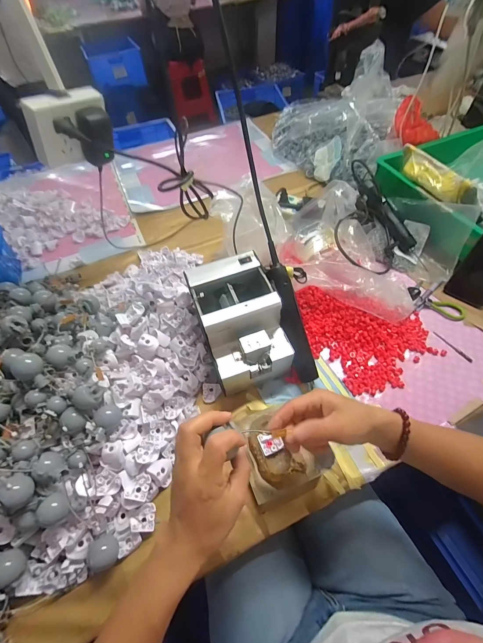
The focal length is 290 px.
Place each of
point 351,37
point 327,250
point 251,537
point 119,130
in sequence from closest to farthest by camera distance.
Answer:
point 251,537 < point 327,250 < point 351,37 < point 119,130

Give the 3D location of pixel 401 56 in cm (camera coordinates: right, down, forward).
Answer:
(109.7, -182.5, 197.6)

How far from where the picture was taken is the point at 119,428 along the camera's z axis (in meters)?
0.429

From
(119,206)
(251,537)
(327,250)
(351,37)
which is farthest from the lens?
(351,37)

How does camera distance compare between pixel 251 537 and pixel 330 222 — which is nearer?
pixel 251 537

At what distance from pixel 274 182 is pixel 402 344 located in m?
0.653

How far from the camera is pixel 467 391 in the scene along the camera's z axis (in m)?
0.506

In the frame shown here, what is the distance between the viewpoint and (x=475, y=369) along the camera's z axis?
0.525m

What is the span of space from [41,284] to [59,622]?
21.81 inches

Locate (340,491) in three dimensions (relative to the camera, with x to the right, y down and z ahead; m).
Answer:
(0.145, 0.249, 0.422)

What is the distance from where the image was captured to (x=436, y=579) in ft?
1.448

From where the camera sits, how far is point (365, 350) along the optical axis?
0.536m

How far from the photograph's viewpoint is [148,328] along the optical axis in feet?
1.609

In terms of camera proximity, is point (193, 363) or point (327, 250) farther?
point (327, 250)

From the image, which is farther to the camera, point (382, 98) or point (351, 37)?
point (351, 37)

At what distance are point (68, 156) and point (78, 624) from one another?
0.671 metres

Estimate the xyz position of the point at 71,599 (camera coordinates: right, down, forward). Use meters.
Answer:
(-0.219, 0.358, 0.369)

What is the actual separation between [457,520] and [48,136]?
120.0 centimetres

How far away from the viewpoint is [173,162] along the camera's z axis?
0.999 m

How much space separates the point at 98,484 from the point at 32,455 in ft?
0.308

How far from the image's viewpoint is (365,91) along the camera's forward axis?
0.823 m

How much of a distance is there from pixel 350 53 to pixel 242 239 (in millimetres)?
1179

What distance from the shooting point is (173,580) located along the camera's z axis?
24.5 cm
